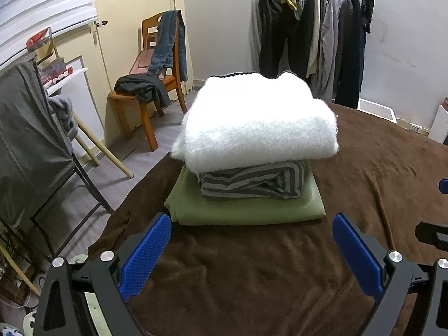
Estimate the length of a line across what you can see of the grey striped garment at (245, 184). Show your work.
Real size ≈ 19.5 cm
Endpoints: (200, 190), (305, 178)
Size in the image = √((305 − 200)² + (190 − 178)²) = 106 px
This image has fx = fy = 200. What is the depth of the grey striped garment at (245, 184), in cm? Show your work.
Distance = focal length × real size ÷ size in the image = 200 × 19.5 ÷ 106 = 36.8 cm
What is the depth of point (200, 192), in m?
0.36
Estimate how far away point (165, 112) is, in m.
1.60
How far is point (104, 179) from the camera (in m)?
1.02
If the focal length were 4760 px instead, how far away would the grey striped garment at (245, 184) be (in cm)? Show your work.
Distance = focal length × real size ÷ size in the image = 4760 × 19.5 ÷ 106 = 875.7 cm
